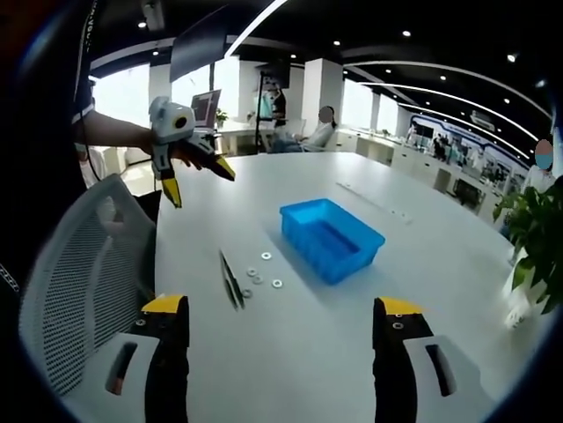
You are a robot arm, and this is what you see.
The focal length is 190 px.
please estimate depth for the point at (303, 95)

375.4 centimeters

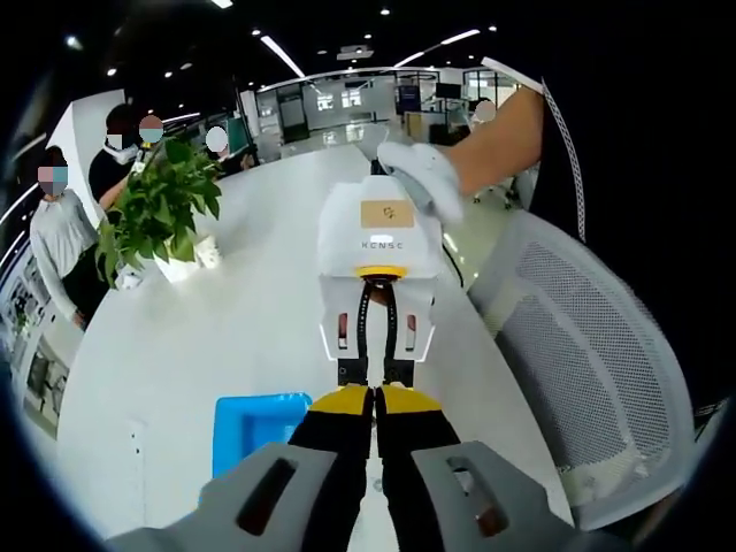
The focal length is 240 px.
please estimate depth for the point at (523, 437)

19.4 centimeters

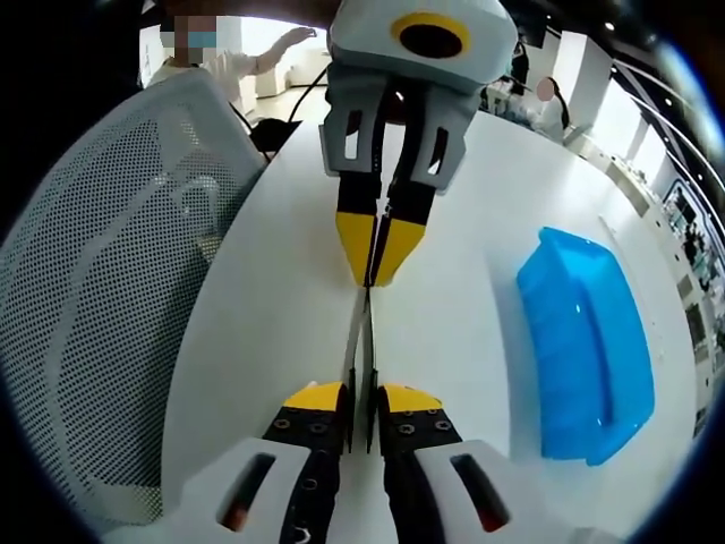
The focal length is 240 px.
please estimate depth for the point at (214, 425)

9.8 centimeters

